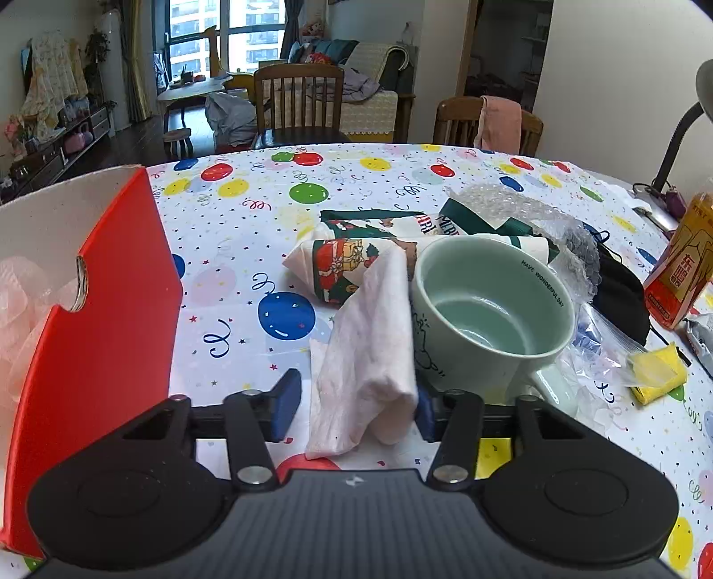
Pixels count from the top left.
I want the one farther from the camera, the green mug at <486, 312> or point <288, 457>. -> the green mug at <486, 312>
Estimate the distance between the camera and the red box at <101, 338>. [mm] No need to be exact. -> 109 mm
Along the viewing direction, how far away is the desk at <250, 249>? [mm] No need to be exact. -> 277 mm
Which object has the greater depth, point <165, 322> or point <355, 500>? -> point <165, 322>
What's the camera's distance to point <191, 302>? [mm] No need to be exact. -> 229 mm
